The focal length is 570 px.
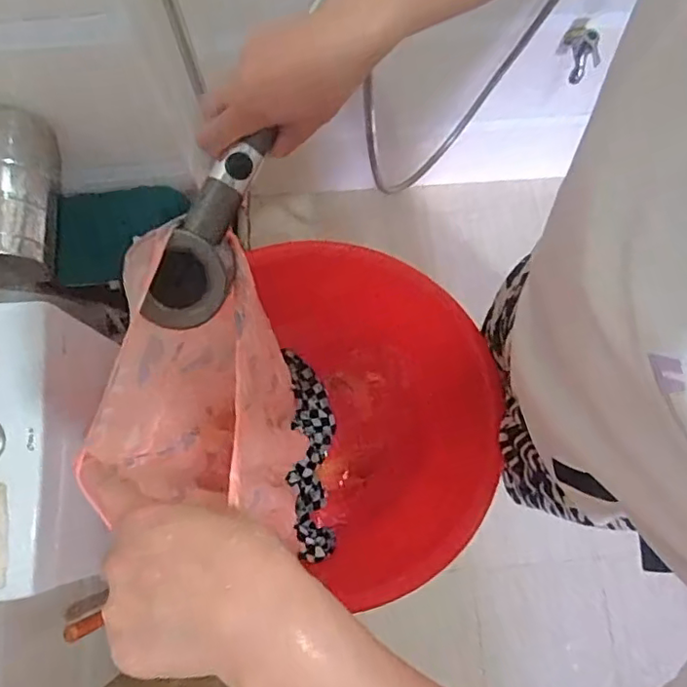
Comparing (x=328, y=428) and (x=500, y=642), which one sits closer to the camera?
(x=328, y=428)

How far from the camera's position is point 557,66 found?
1.183 meters

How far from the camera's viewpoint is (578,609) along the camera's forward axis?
149.2 centimetres

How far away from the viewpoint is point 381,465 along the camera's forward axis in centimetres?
97.0

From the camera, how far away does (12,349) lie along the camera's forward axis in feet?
2.374

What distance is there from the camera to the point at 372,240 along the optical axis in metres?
1.654

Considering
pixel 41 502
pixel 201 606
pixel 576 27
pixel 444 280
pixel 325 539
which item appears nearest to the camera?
pixel 201 606

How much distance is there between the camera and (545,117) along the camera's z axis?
1.372m

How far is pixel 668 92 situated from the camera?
28.1 cm

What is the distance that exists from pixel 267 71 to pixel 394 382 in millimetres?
694

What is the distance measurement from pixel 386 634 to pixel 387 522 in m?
0.707

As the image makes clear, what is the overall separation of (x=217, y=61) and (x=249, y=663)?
0.950 meters

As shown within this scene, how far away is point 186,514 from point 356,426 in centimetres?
72.8

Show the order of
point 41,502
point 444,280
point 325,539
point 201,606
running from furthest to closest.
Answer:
point 444,280 > point 325,539 > point 41,502 > point 201,606

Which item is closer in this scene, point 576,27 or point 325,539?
point 325,539

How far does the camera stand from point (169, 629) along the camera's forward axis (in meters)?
0.242

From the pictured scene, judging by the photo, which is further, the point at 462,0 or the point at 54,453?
the point at 54,453

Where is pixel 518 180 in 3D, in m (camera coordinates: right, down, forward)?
(0.509, -0.472, 1.668)

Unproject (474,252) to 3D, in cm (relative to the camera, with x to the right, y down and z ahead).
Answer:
(39.2, -27.2, 172.3)

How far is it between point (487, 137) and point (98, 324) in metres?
1.028

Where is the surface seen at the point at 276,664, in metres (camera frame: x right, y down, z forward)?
(-0.028, 0.132, 0.235)

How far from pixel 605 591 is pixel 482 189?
3.764 feet

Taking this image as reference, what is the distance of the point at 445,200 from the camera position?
1.663 metres
